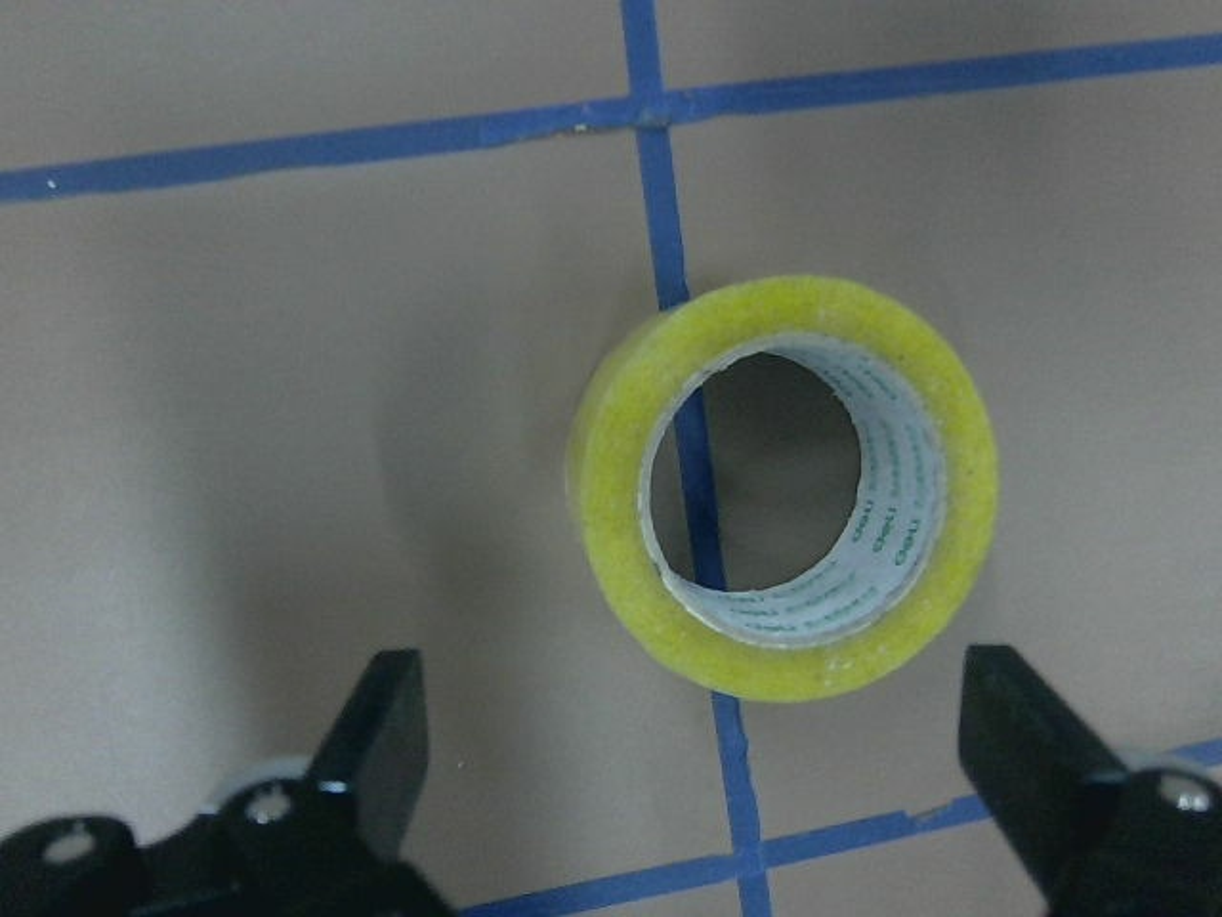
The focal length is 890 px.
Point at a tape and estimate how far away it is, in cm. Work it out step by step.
Location: (816, 635)
Opposite edges: (588, 557), (987, 420)
Apparent size = √((987 − 588)² + (557 − 420)²) = 422 px
Actual size ≈ 11.0 cm
Distance from the camera = focal length × actual size / apparent size = 890 × 11.0 / 422 = 23.2 cm
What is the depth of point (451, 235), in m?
0.256
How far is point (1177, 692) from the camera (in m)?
0.303
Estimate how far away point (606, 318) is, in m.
0.264
